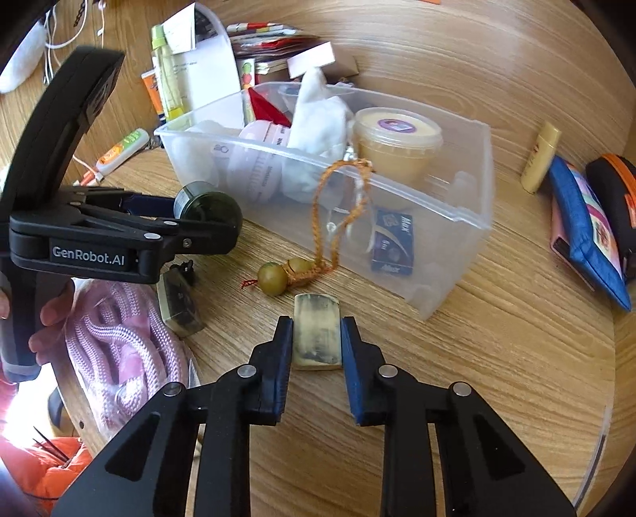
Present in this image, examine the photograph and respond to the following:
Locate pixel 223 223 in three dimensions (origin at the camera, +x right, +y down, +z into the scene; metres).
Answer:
(-0.054, -0.024, 0.138)

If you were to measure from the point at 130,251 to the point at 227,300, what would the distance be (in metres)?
0.07

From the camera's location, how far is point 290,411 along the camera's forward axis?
0.11 metres

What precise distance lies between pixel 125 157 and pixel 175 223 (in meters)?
0.35

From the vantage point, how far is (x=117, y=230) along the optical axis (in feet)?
0.26

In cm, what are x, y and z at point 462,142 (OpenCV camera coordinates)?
(13.6, -11.2, 17.6)

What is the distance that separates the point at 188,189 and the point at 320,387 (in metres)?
0.14

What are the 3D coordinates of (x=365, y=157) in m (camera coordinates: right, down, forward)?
(0.035, -0.073, 0.154)

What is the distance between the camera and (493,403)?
0.10 metres

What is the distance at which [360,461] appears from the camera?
90mm

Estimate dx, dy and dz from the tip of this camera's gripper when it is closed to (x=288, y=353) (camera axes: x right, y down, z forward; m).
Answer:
(-0.011, -0.002, -0.038)

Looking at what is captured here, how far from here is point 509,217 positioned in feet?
0.63

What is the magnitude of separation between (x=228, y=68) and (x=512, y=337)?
0.42 metres

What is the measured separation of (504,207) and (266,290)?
252mm

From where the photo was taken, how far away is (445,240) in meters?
0.09

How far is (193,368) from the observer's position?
0.371ft

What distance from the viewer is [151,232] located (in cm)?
9.3

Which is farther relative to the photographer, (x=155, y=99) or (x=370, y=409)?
(x=155, y=99)

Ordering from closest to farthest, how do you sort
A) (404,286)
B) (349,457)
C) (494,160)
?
(349,457) → (404,286) → (494,160)

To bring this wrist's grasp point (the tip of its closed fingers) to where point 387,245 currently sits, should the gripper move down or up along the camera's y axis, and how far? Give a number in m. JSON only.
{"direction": "up", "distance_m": 0.046}

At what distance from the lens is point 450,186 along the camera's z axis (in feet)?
0.69

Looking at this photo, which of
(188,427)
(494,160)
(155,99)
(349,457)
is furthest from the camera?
(155,99)

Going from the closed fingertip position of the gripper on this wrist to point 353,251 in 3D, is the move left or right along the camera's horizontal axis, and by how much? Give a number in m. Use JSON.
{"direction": "right", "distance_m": 0.021}

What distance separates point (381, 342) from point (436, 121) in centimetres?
19.5

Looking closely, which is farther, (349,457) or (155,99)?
(155,99)

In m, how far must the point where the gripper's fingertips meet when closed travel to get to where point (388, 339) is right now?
0.04

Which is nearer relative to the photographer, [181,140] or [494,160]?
[181,140]
